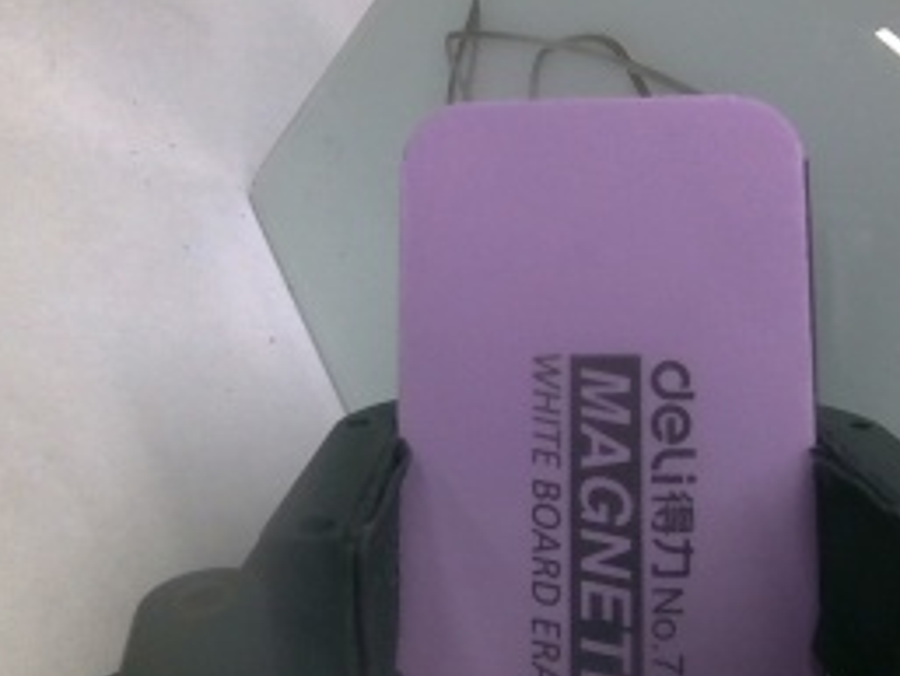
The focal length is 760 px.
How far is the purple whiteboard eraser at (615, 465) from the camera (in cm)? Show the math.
Real size ≈ 4.4 cm
Edge pixels: (411, 465), (807, 465)
Size in pixels = 807 - 411 = 396 px
Distance from the camera = focal length * real size / size in pixels = 760 * 4.4 / 396 = 8.4 cm
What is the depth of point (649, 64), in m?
0.129
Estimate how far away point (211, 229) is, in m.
0.185
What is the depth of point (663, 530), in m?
0.083
